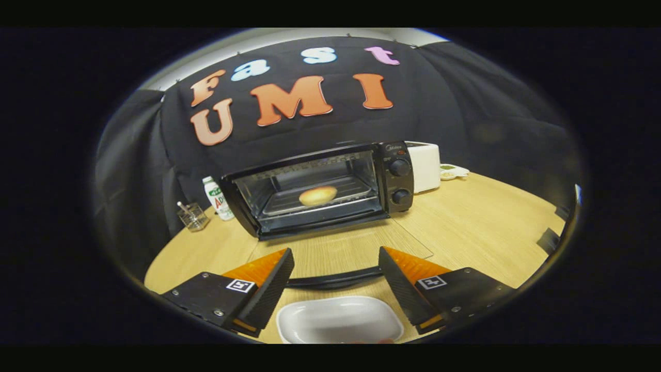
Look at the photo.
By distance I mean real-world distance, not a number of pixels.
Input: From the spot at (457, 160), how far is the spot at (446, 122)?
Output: ~0.281 m.
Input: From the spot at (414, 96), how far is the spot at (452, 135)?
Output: ~0.338 m.
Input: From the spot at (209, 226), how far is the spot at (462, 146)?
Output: ~1.357 m.
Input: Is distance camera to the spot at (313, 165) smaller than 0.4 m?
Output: Yes.
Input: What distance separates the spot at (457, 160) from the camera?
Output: ~0.817 m.
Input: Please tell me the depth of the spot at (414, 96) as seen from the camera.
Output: ~0.680 m.
